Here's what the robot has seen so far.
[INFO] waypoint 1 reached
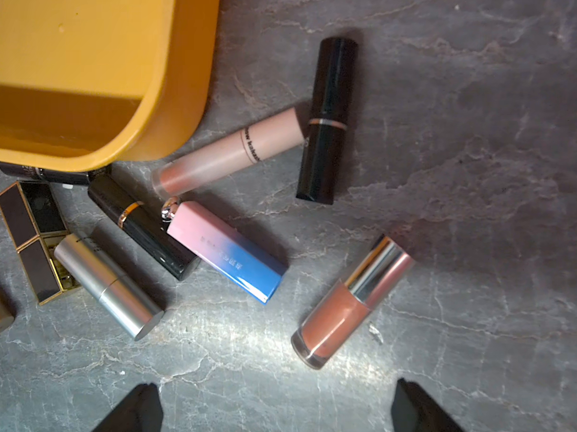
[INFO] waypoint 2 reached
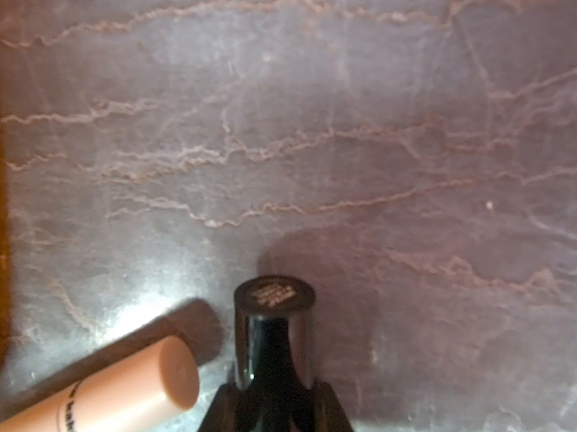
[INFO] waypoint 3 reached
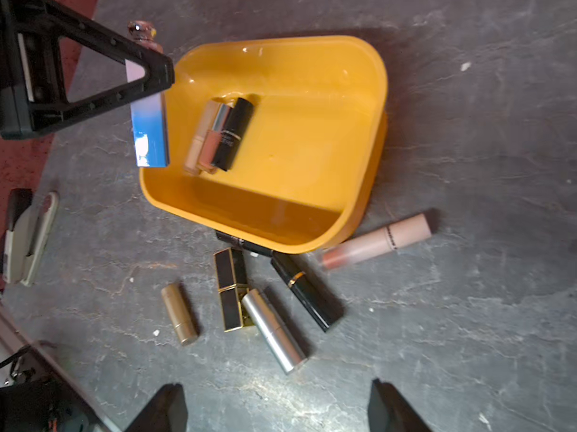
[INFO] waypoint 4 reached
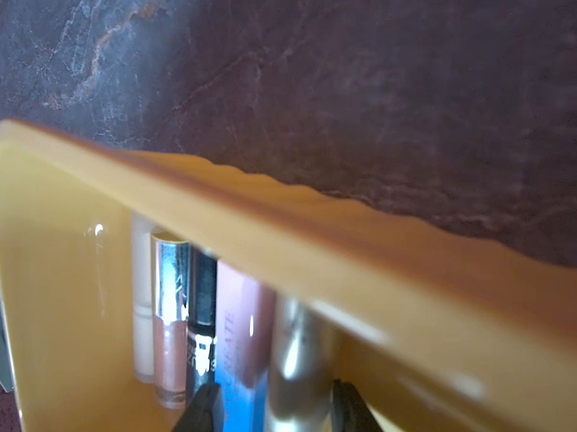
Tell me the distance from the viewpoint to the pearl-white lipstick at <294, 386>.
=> Approx. 9.1 cm.
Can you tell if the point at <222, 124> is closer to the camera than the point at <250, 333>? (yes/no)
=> No.
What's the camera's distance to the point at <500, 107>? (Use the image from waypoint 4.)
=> Approx. 7.3 cm.
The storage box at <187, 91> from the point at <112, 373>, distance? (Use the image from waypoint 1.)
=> Approx. 18.6 cm.
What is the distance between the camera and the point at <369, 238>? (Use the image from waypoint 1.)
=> Approx. 18.0 cm.
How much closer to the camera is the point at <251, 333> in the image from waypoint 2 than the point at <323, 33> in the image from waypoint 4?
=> 2.3 cm.
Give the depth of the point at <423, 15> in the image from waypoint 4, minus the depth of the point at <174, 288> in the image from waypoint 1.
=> -12.5 cm.
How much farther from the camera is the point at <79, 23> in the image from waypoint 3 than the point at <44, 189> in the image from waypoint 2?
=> 7.4 cm.
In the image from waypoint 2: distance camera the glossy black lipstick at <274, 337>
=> Approx. 7.1 cm.
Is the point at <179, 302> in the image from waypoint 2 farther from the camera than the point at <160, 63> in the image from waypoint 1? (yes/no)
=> No.
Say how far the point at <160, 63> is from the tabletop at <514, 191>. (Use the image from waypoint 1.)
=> Approx. 17.3 cm.
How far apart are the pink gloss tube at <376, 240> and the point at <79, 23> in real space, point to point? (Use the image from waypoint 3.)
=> Approx. 23.1 cm.
